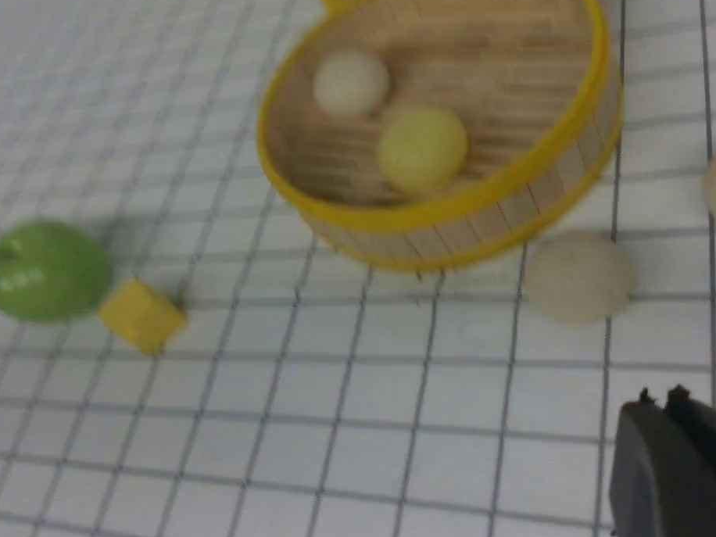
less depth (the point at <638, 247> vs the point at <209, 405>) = the point at <638, 247>
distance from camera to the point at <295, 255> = 481 mm
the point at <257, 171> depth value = 544 mm
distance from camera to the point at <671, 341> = 340 mm
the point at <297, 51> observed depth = 490 mm
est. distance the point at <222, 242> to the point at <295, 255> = 70 mm
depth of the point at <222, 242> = 521 mm
